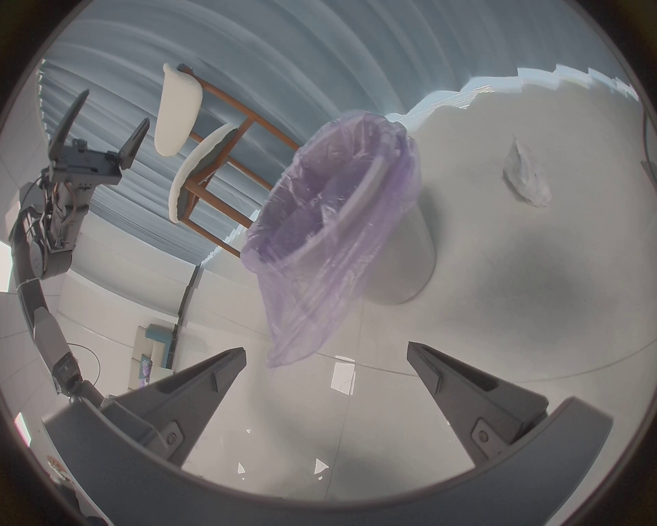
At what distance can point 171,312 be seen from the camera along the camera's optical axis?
281.0 centimetres

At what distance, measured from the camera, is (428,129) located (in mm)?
426

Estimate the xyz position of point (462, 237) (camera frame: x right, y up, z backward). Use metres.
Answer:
(0.239, 0.047, -0.268)

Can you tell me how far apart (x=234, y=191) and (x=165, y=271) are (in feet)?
10.831

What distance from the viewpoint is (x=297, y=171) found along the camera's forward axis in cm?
28.9

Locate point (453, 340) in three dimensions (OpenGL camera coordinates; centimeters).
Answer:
(18.6, -11.4, -21.8)

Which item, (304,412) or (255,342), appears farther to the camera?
(255,342)

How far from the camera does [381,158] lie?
115mm

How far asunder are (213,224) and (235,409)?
1532 mm

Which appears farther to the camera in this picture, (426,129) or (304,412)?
(426,129)

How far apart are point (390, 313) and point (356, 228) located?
23.9 cm

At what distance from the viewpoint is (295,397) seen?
36.2cm

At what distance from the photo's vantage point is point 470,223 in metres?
0.264

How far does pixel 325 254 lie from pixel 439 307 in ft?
0.763

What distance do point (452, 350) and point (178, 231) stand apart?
2.611 metres

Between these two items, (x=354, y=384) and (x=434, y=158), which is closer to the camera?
(x=354, y=384)

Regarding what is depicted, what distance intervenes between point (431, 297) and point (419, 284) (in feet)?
0.108

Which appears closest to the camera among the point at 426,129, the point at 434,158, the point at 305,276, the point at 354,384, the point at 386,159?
the point at 386,159

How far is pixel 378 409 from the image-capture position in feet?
0.789

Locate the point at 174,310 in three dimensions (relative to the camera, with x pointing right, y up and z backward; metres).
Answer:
(-3.237, -0.976, -2.948)

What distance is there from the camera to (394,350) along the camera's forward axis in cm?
27.6

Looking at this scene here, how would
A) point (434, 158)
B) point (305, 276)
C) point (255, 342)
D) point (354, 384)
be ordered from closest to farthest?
point (305, 276), point (354, 384), point (434, 158), point (255, 342)

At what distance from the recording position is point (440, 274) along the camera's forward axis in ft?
0.904
